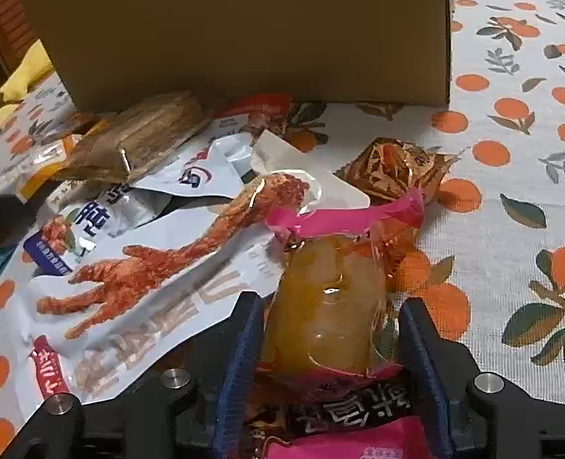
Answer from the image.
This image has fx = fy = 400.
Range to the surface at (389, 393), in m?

~0.106 m

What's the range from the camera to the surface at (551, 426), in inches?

~2.4 in

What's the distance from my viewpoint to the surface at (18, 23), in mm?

~706 mm

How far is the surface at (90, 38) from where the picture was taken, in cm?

~24.2 cm

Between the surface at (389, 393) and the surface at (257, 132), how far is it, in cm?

~15.3 cm

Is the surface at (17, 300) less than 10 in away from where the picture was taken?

yes

